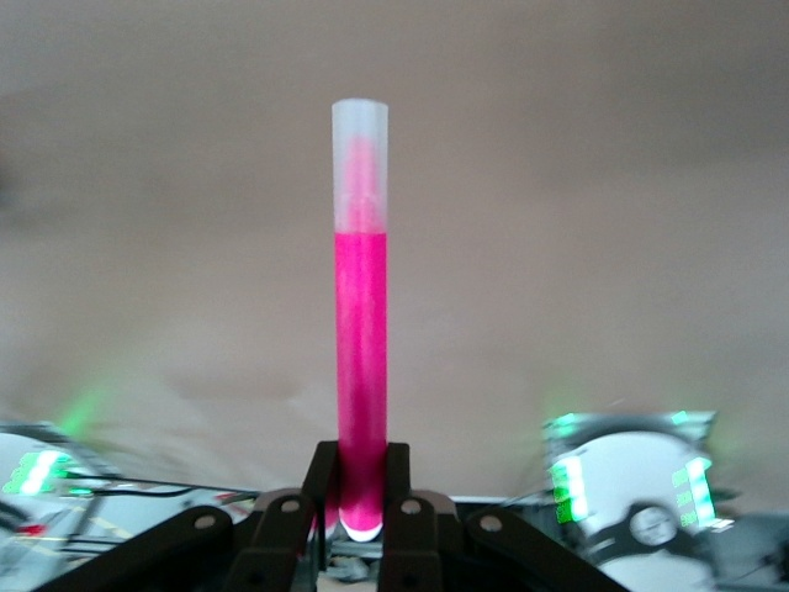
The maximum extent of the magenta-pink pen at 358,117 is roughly 12.8 cm.
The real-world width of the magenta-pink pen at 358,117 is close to 1.4 cm.
